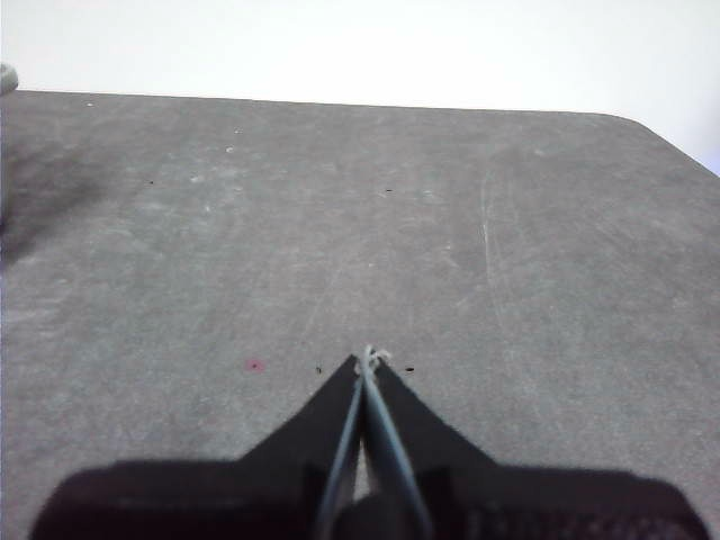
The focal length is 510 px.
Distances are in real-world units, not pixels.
From the spot at (x=656, y=305) to the spot at (x=120, y=248) it is 387 millimetres.
The estimated distance from the spot at (x=83, y=196) to the spot at (x=156, y=79) is 321 millimetres.
From the lens, the spot at (x=255, y=217) is about 429 millimetres away.
Along the camera's viewing axis, the spot at (x=156, y=79) is 695 millimetres out.
The spot at (x=83, y=196) has a depth from the camera of 444 millimetres.
Checking the spot at (x=656, y=305) against the spot at (x=498, y=66), the one with less depth is the spot at (x=656, y=305).
From the camera's viewpoint, the closer of the spot at (x=120, y=248) and the spot at (x=210, y=437) is the spot at (x=210, y=437).
